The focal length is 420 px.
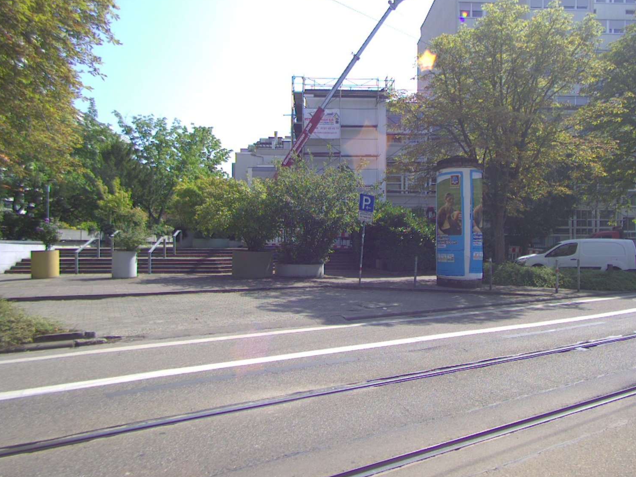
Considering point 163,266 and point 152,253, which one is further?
point 152,253

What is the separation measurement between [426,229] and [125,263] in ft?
42.8

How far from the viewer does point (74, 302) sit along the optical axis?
1060cm

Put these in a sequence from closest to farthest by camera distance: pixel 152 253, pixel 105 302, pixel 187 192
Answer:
1. pixel 105 302
2. pixel 152 253
3. pixel 187 192

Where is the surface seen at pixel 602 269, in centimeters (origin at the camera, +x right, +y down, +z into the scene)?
(1032, 109, 1495)

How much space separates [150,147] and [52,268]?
31.8 m

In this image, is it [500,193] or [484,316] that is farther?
[500,193]

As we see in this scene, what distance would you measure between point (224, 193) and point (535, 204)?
1616 cm

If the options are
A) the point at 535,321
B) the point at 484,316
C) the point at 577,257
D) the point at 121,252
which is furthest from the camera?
the point at 577,257

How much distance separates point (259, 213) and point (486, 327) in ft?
33.0

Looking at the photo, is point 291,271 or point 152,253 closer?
point 291,271

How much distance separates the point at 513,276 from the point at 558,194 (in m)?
8.98

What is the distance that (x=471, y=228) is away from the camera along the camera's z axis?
1388cm

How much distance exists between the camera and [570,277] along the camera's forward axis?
583 inches

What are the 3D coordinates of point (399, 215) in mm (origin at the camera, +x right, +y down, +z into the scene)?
(3815, -1042, 19528)

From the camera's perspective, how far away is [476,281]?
13979 mm

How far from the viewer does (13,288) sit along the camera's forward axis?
1239cm

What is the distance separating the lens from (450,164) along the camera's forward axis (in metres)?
13.9

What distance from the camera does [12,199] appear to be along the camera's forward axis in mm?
35367

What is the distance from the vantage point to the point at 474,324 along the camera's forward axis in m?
8.13

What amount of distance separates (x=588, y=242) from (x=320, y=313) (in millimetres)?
13477

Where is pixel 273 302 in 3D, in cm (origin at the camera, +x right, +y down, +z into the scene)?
(-115, 159, 1090)

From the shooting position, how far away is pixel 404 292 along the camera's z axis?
13035 millimetres
